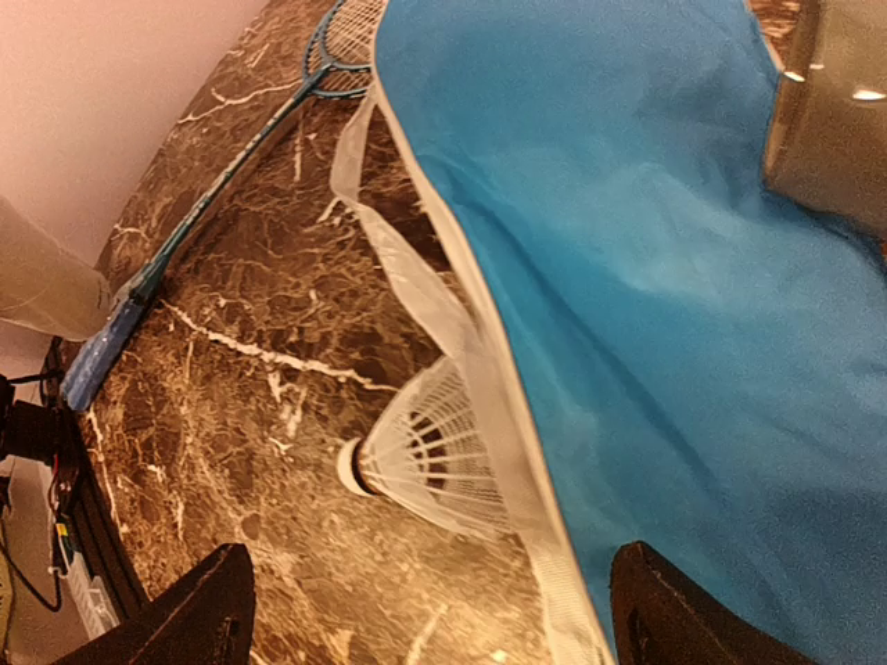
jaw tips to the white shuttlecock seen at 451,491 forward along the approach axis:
8 cm
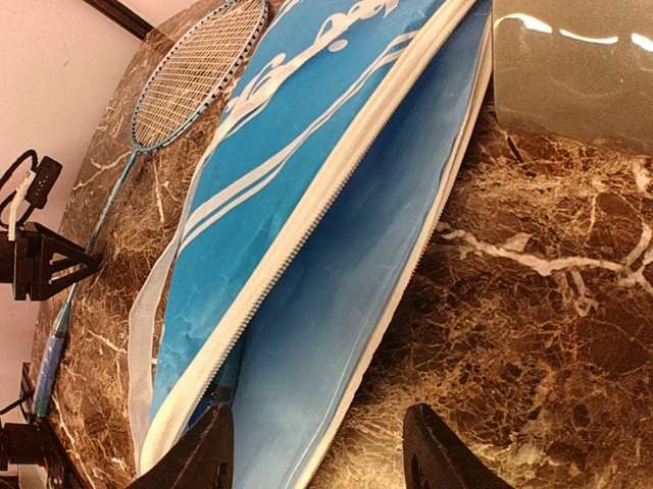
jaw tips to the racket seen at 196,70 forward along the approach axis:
35 cm
